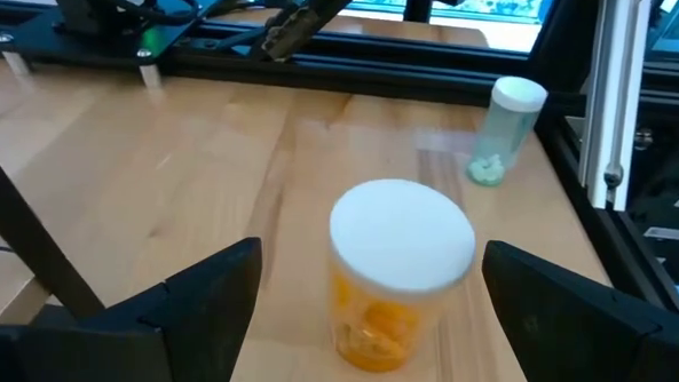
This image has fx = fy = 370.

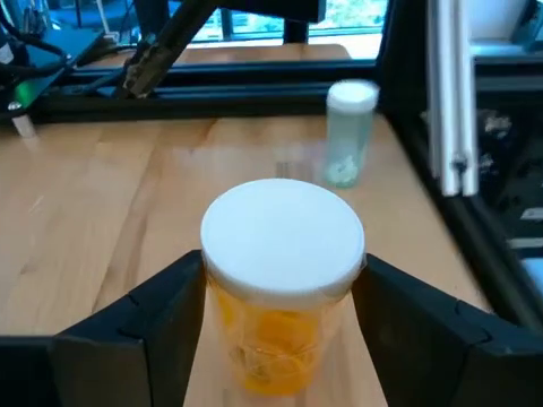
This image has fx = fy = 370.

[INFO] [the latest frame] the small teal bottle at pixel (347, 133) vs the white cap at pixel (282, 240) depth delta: 121 millimeters
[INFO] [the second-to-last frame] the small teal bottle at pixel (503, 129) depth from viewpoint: 205 millimeters
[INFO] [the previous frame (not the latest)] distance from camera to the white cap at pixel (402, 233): 114 millimeters
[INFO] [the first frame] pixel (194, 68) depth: 301 millimeters
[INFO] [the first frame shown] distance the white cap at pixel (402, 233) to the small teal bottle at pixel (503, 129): 125 millimeters
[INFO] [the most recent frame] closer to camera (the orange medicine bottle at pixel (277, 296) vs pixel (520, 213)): the orange medicine bottle at pixel (277, 296)
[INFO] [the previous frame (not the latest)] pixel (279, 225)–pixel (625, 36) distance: 236 millimeters
